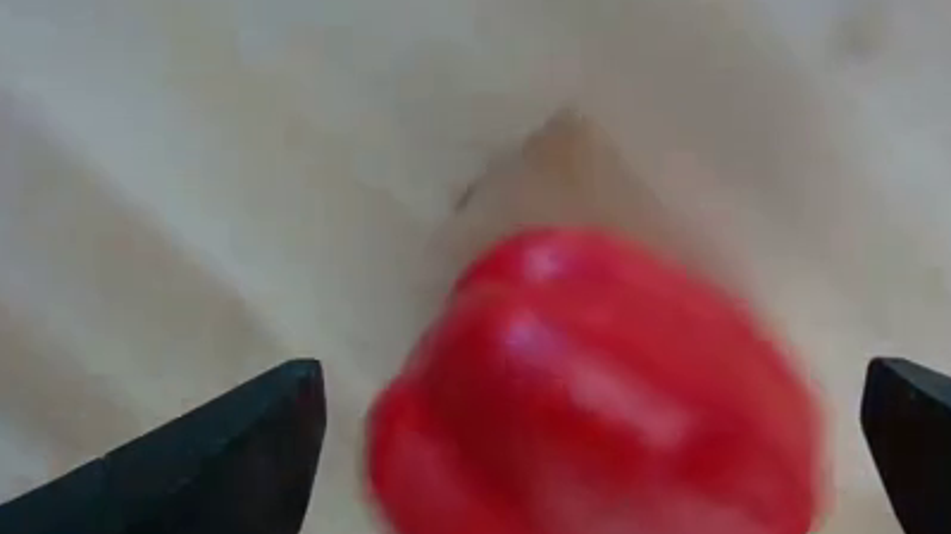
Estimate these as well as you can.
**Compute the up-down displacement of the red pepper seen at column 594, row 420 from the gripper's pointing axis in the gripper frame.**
Go 1.8 cm down.

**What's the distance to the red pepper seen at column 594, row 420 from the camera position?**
Somewhere near 13.9 cm.

